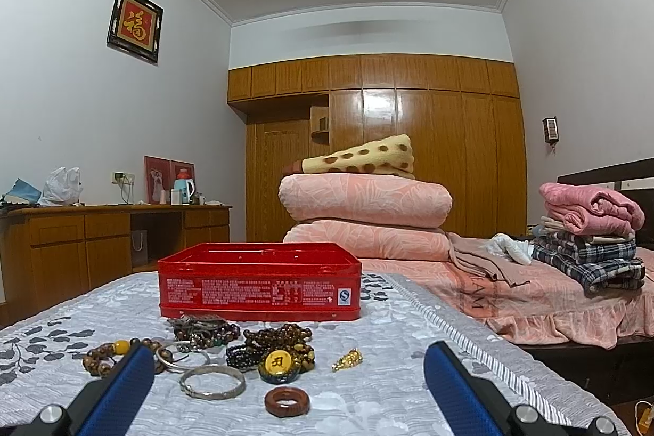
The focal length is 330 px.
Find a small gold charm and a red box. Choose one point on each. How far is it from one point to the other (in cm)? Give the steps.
Small gold charm: at (355, 357), depth ~ 26.5 cm
Red box: at (293, 282), depth ~ 36.7 cm
Gap in the image plane ~ 7.6 cm
Depth gap = 36.7 - 26.5 = 10.2 cm
Straight-line distance = sqrt(gap in the image plane**2 + depth gap**2) = sqrt(7.6**2 + 10.2**2) = 12.7 cm
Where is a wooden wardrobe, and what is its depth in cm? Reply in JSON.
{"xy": [458, 109], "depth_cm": 299.9}
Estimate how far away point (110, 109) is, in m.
2.121
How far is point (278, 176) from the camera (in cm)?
422.3
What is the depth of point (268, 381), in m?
0.232
